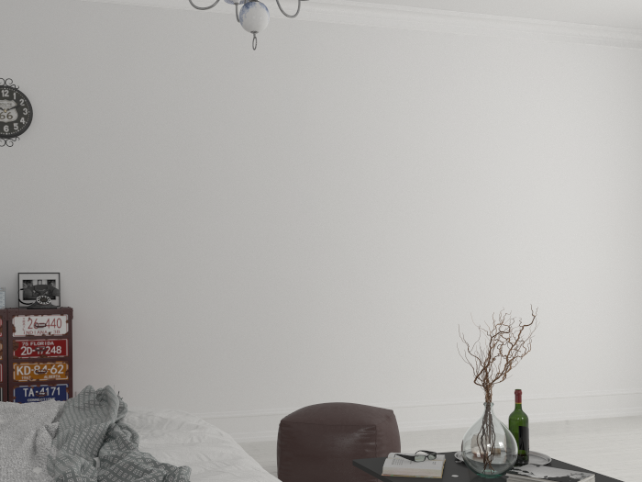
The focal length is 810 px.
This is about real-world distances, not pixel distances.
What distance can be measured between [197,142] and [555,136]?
2.80 m

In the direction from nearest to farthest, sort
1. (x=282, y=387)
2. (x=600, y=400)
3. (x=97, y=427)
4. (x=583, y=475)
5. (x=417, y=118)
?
1. (x=97, y=427)
2. (x=583, y=475)
3. (x=282, y=387)
4. (x=417, y=118)
5. (x=600, y=400)

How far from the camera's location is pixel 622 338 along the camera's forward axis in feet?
21.5

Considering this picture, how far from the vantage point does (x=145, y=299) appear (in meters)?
5.25

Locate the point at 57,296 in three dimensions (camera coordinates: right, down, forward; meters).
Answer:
(-1.62, 0.34, 4.90)

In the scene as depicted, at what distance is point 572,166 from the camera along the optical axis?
645 centimetres

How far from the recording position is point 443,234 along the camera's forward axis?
6.03 m

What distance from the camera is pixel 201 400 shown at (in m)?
5.34

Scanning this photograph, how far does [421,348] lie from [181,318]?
70.1 inches

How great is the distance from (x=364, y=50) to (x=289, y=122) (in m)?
0.78

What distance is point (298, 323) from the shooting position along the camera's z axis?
5.61m

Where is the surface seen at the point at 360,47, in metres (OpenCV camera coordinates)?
(0.28, -1.37, 5.88)

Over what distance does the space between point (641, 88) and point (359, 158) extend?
251 centimetres

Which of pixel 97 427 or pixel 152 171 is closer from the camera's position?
pixel 97 427

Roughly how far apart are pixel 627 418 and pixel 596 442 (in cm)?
110

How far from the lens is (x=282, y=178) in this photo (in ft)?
18.4

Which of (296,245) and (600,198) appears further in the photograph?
(600,198)

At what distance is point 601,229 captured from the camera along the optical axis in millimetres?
6515

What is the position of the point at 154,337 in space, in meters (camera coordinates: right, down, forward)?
(-1.09, 0.63, 5.25)

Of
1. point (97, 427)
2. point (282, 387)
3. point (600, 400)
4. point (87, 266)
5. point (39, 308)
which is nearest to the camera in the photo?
point (97, 427)

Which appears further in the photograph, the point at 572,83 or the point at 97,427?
the point at 572,83

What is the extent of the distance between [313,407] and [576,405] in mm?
2896

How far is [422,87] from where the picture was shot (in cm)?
603
